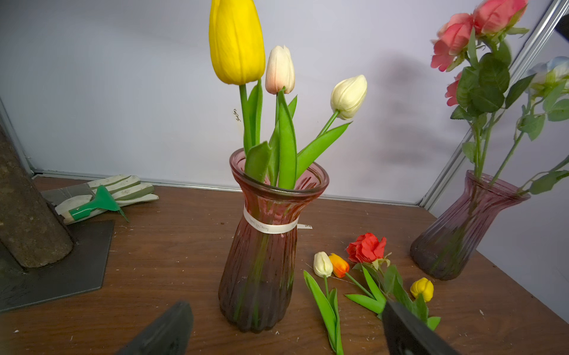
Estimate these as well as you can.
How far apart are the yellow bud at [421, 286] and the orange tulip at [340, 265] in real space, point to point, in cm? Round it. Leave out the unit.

16

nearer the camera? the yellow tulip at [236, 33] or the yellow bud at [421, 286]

yellow tulip

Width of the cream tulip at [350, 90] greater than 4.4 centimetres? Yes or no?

No.

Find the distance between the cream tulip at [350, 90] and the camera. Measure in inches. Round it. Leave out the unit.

8

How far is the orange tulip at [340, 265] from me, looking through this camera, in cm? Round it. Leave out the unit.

38

